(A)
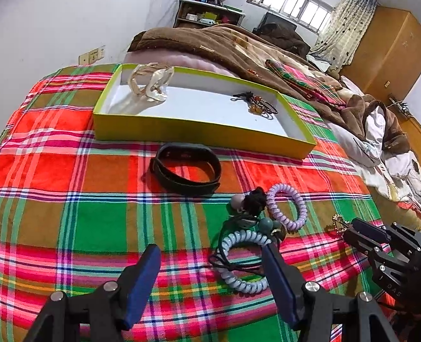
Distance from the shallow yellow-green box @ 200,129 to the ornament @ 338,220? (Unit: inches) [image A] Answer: About 7.7 in apart.
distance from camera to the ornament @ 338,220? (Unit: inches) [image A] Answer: That's 7.9 in.
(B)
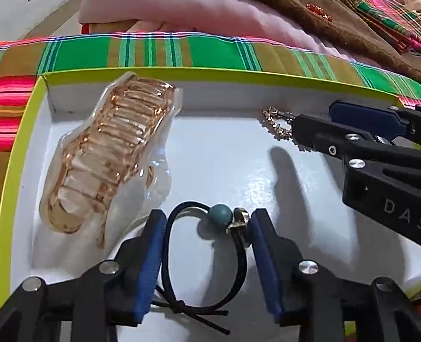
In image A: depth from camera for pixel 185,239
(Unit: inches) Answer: It's about 5.7 in away.
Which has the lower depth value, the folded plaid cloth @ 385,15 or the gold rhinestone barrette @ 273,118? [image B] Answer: The gold rhinestone barrette is nearer the lens.
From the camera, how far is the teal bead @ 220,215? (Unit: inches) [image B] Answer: Around 5.2 in.
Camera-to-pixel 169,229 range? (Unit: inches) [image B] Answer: 5.2 in or so.
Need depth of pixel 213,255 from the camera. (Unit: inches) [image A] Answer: I'd say 5.5 in.
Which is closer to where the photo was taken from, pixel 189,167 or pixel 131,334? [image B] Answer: Going with pixel 131,334.
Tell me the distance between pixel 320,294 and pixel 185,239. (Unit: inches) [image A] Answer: It's about 4.2 in.
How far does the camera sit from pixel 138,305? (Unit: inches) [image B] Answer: About 2.7 in from the camera.
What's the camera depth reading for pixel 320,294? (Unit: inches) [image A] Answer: Maybe 2.3 in.
